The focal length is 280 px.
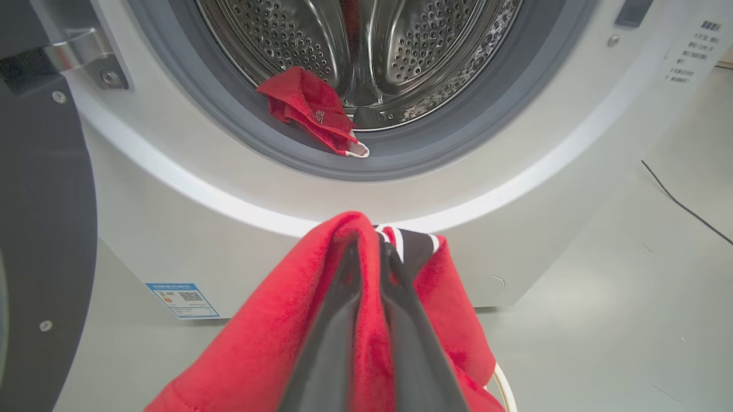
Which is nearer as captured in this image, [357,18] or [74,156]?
[74,156]

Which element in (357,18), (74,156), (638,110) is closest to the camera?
(74,156)

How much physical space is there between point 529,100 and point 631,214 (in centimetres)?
75.1

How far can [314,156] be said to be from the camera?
0.254 meters

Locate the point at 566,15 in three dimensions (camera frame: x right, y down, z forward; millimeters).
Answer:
(139, -128, 185)

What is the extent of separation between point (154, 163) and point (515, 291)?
48.7cm

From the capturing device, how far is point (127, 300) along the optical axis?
44.9cm

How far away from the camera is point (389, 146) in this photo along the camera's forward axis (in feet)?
0.892

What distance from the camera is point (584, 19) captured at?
0.612 feet

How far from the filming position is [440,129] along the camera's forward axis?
0.864 ft

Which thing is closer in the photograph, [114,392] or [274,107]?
[274,107]

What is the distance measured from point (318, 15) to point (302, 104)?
320 millimetres

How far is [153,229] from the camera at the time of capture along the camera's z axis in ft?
0.905

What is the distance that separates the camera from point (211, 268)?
0.329 m

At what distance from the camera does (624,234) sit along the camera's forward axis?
65.8 centimetres

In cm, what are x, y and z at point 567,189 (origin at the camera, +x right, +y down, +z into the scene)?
(20.5, -1.2, 27.9)

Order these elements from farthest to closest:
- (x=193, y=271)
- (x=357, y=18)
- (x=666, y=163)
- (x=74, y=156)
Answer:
(x=666, y=163) → (x=357, y=18) → (x=193, y=271) → (x=74, y=156)

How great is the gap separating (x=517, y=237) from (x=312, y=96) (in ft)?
0.932

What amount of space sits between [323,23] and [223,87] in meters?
0.346

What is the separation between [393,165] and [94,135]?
0.238 metres

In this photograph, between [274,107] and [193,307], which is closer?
[274,107]

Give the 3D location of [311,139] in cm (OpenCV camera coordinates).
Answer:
(-4.8, -5.6, 25.6)

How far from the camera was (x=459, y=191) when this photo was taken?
0.292m
